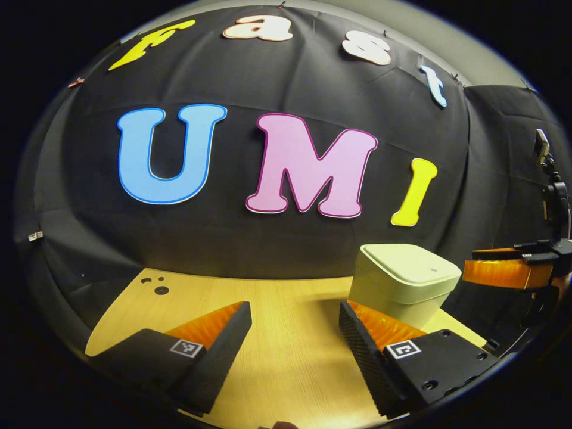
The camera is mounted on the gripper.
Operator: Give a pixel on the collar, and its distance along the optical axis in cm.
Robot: no collar in view
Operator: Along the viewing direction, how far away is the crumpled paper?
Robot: can't see any crumpled paper
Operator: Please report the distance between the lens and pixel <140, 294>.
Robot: roughly 44.3 cm
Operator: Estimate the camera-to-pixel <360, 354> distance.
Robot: roughly 7.5 cm
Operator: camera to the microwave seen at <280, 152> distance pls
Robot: not found
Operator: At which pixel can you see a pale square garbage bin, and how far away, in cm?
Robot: <402, 280>, 26.4 cm
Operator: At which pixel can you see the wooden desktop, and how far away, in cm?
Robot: <282, 333>, 41.2 cm
